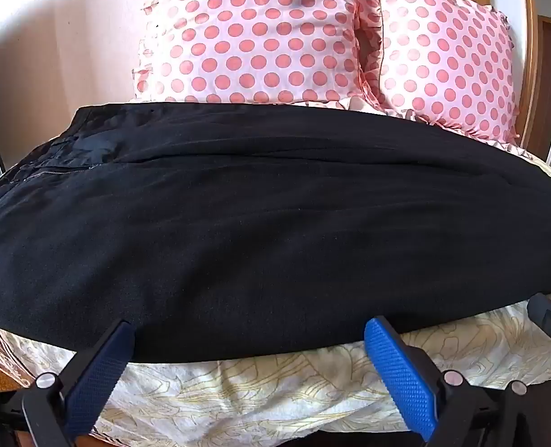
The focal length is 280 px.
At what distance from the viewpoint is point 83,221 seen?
15.6 cm

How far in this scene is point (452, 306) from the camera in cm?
11.6

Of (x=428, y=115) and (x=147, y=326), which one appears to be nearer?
(x=147, y=326)

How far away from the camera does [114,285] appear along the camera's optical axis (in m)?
0.117

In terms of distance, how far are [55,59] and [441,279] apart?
905 mm

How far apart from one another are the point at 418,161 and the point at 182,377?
0.288 metres

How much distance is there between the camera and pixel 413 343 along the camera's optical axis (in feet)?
0.355

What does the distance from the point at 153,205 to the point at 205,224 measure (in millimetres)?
47

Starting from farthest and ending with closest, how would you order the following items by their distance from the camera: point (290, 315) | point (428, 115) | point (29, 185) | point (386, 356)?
1. point (428, 115)
2. point (29, 185)
3. point (290, 315)
4. point (386, 356)

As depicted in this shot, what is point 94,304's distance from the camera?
10.7 centimetres

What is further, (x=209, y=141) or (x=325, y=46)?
(x=325, y=46)

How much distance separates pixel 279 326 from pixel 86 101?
2.546 feet

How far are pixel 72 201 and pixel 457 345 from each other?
10.80 inches

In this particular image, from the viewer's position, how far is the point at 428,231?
164mm

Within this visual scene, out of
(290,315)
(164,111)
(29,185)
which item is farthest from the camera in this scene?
(164,111)

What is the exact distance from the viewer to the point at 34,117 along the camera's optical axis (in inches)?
21.73

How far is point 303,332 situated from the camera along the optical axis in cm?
10.8

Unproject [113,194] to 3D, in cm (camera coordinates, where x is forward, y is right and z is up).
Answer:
(18.6, -12.2, 2.4)

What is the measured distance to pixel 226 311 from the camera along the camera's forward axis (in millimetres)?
113

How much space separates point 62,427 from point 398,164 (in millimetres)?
296

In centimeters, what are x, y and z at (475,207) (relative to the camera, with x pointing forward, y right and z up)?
(19.9, 17.7, 1.8)

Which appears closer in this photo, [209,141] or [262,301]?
[262,301]

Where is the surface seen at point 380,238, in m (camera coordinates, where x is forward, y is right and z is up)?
(0.156, 0.062, -0.008)
